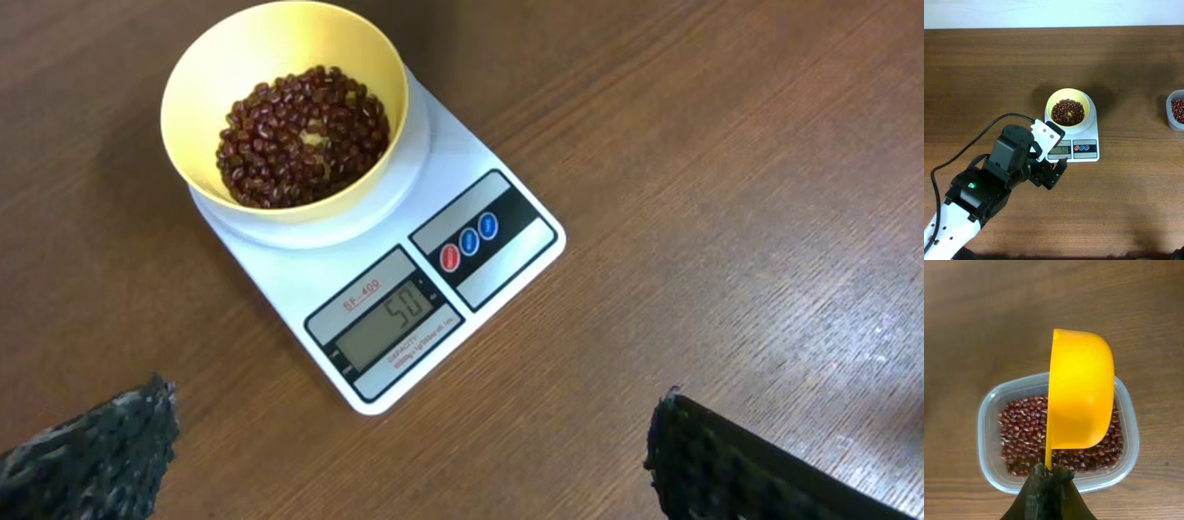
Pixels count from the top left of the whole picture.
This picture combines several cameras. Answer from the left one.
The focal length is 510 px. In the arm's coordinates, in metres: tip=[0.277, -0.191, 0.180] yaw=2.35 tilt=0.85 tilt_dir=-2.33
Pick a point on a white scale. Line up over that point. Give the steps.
White scale: pixel (436, 294)
Going straight down, the gripper lands at: (430, 438)
Offset right in the image ≈ 0.003 m
Offset up in the image ≈ 0.073 m
Image right, in the arm's axes = (cos(yaw), sin(yaw)) = (cos(2.35), sin(2.35)) = (-0.703, 0.711)
Image up, in the arm's axes = (-sin(yaw), cos(yaw)) = (-0.711, -0.703)
Move = offset right × image right + offset up × image up = 0.003 × (-0.703, 0.711) + 0.073 × (-0.711, -0.703) = (-0.054, -0.049) m
Target = tip + move = (0.277, -0.191) + (-0.054, -0.049) = (0.223, -0.240) m
Distance to move = √((-0.054)² + (-0.049)²) = 0.073 m
Already lined up (within 0.02 m)? 0.073 ≥ 0.02, so no
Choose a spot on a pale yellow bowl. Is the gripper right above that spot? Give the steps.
Pale yellow bowl: pixel (286, 103)
Going straight down, the gripper lands at: (430, 438)
Offset right in the image ≈ -0.081 m
Offset up in the image ≈ 0.174 m
Image right, in the arm's axes = (cos(yaw), sin(yaw)) = (cos(2.35), sin(2.35)) = (-0.703, 0.711)
Image up, in the arm's axes = (-sin(yaw), cos(yaw)) = (-0.711, -0.703)
Move = offset right × image right + offset up × image up = -0.081 × (-0.703, 0.711) + 0.174 × (-0.711, -0.703) = (-0.067, -0.180) m
Target = tip + move = (0.277, -0.191) + (-0.067, -0.180) = (0.210, -0.371) m
Distance to move = √((-0.067)² + (-0.180)²) = 0.192 m
Lined up (within 0.02 m)? 0.192 ≥ 0.02, so no
